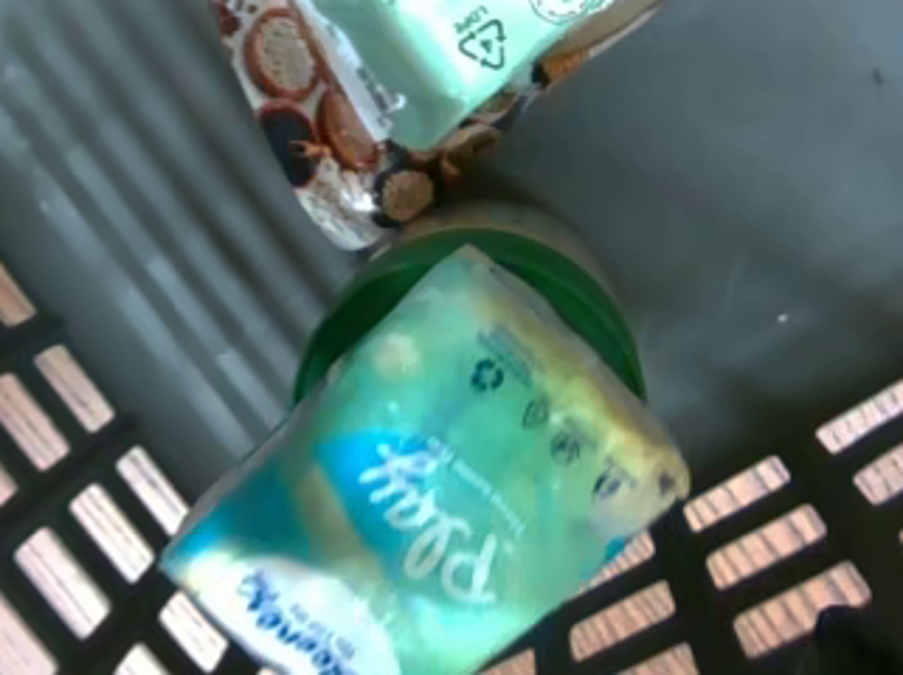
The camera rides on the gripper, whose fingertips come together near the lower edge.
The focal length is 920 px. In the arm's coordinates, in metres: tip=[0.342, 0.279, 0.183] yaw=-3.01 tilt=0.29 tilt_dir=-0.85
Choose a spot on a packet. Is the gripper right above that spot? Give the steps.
Packet: at (457, 479)
Spot straight below the gripper: (400, 476)
Gap right in the image ≈ 0.009 m
Gap up in the image ≈ 0.000 m
Image right, in the arm's axes = (cos(yaw), sin(yaw)) = (cos(-3.01), sin(-3.01)) = (-0.991, -0.131)
Image up, in the arm's axes = (-sin(yaw), cos(yaw)) = (0.131, -0.991)
Move = gap right * image right + gap up * image up = 0.009 * (-0.991, -0.131) + 0.000 * (0.131, -0.991) = (-0.009, -0.001) m
Goal = tip + move = (0.342, 0.279) + (-0.009, -0.001) = (0.333, 0.278) m
Length of the move = sqrt((-0.009)^2 + (-0.001)^2) = 0.009 m
Lined up (within 0.02 m)? 0.009 < 0.02, so yes
